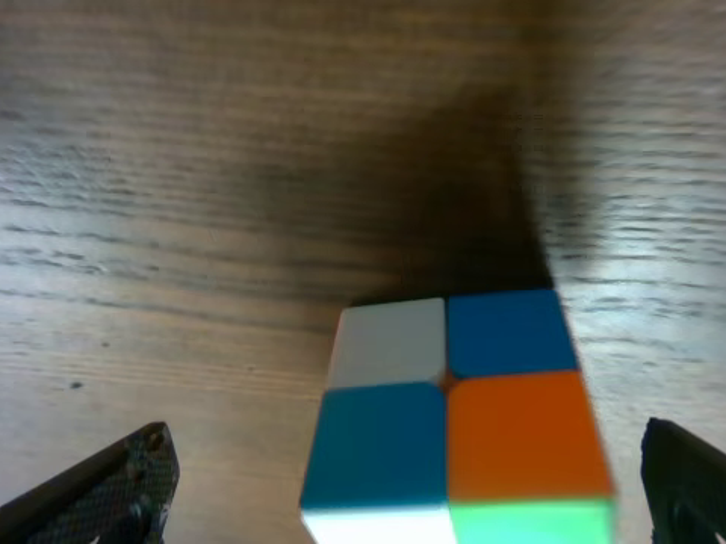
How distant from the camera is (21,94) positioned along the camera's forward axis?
0.097m

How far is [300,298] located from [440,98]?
0.057m

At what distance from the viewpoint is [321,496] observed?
0.080 m

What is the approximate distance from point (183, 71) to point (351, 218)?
0.041 metres

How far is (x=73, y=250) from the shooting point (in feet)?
0.389

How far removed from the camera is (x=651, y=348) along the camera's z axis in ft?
0.375

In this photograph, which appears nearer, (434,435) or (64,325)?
(434,435)

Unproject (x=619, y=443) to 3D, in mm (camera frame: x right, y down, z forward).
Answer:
(75, 50, 137)

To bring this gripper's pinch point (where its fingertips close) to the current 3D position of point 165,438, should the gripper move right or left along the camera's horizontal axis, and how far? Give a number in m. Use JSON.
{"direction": "left", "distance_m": 0.044}

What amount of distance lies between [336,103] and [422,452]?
0.207ft

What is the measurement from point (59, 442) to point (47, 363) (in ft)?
0.138

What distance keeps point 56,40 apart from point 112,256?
0.047 meters

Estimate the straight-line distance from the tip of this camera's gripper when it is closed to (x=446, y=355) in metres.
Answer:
0.021

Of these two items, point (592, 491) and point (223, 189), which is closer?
point (592, 491)

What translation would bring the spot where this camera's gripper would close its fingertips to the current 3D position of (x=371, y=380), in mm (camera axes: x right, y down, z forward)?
(-5, -13, 2)

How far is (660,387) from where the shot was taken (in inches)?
4.80

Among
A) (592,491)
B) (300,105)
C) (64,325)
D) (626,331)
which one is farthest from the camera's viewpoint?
(64,325)

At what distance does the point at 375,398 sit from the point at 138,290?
2.67 inches

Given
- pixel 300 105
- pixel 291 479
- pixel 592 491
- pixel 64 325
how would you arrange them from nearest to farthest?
pixel 592 491, pixel 300 105, pixel 64 325, pixel 291 479

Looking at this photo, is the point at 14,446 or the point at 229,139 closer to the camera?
the point at 229,139

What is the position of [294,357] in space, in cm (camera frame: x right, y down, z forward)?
(-1.8, 2.3, 13.1)

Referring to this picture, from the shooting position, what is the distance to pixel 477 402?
0.087 m

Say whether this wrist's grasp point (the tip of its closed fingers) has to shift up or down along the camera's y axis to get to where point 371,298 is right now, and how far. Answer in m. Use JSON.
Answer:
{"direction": "up", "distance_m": 0.028}

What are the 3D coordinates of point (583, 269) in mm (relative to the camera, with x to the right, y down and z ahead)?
(48, 0, 103)

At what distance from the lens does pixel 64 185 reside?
0.108 m

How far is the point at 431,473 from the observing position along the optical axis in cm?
7.8

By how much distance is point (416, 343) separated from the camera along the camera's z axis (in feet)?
0.336
